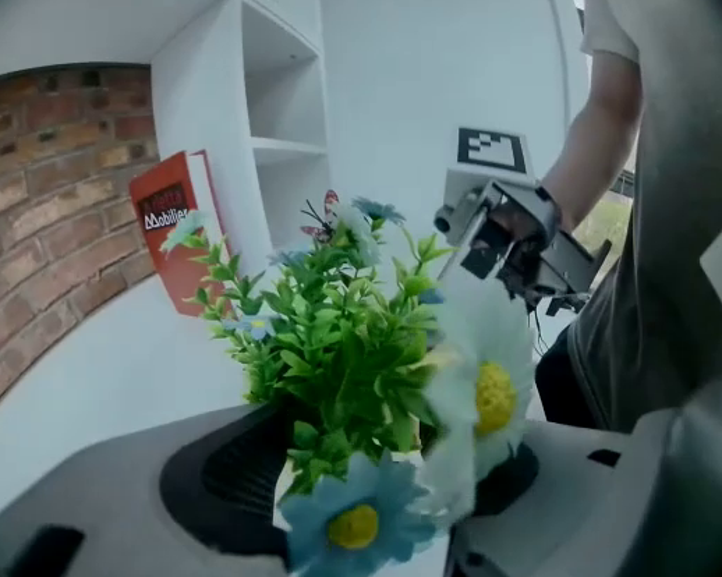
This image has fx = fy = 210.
1. Which object lies further away from the lens, the spot at (180, 186) or the spot at (195, 321)?
1) the spot at (195, 321)
2) the spot at (180, 186)
1)
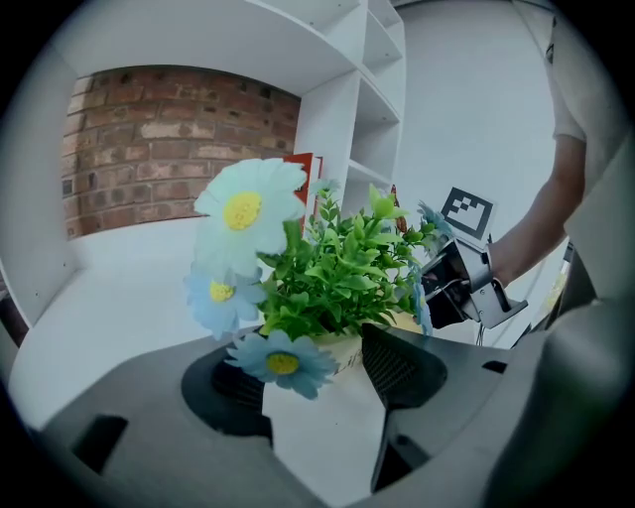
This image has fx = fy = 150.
2. Which object lies further away from the lens, the spot at (429, 190) or the spot at (340, 171)?
1) the spot at (340, 171)
2) the spot at (429, 190)
2)
